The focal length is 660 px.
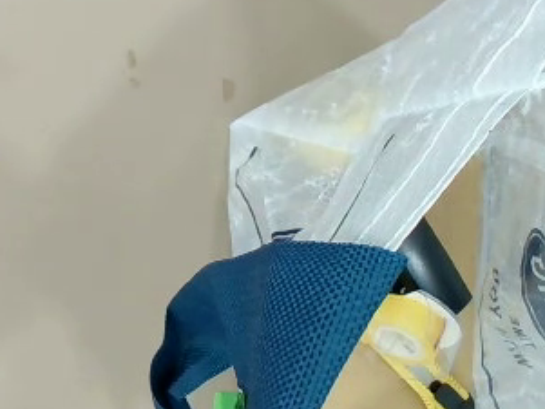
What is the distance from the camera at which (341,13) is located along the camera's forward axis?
0.419 metres

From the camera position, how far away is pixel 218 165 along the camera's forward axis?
400mm

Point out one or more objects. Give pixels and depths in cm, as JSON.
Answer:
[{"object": "yellow packet", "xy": [411, 332], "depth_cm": 38.3}]

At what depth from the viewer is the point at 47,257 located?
0.371 metres

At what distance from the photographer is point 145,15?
38.4cm

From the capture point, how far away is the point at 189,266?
1.294ft

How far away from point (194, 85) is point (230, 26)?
45mm

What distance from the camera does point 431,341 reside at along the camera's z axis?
1.273ft

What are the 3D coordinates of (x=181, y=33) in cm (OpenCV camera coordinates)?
(-5.5, -10.5, 39.1)

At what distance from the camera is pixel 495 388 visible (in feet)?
1.298

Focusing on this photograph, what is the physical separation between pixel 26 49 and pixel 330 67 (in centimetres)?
19.0

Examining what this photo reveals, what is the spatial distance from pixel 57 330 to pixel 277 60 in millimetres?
214

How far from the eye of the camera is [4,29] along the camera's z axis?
1.182 feet

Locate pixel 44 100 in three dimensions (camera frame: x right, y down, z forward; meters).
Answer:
(-0.134, -0.063, 0.369)
